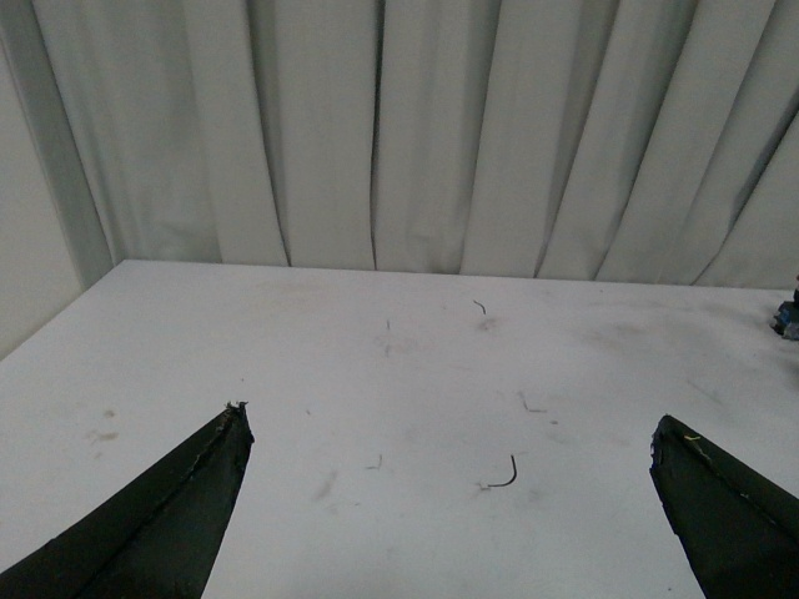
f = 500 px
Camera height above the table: 32.7 cm.
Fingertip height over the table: 25.7 cm.
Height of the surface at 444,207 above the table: 10.7 cm.
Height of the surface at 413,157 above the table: 17.4 cm.
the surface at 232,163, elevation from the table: 15.8 cm.
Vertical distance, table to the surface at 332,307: 0.0 cm.
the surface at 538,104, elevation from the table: 24.2 cm.
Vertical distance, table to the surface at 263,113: 21.7 cm.
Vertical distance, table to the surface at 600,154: 18.8 cm.
